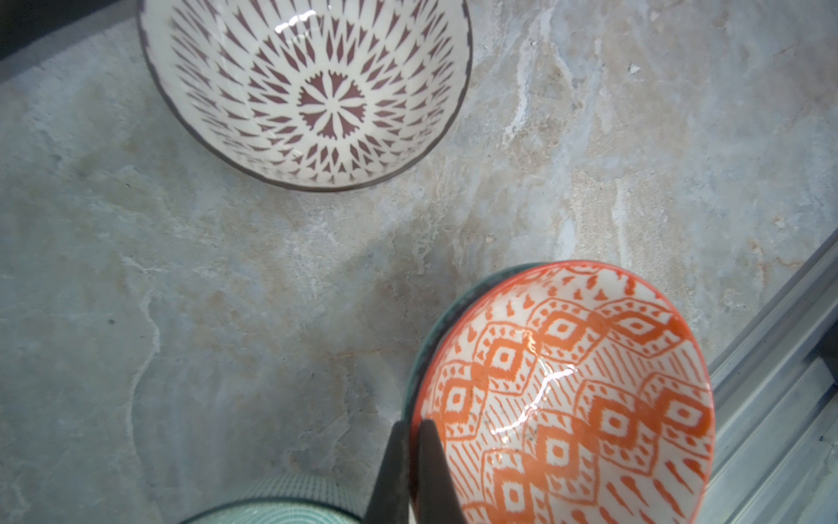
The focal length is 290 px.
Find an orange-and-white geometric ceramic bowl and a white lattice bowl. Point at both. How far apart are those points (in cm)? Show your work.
Orange-and-white geometric ceramic bowl: at (563, 391), depth ≈ 14.8 cm
White lattice bowl: at (318, 90), depth ≈ 14.9 cm
Difference across the image ≈ 18.9 cm
Depth difference = 14.9 - 14.8 = 0.1 cm
Straight-line distance = √(difference across the image² + depth difference²) = √(18.9² + 0.1²) = 18.9 cm
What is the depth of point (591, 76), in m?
0.193
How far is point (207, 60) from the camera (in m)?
0.117
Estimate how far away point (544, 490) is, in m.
0.134
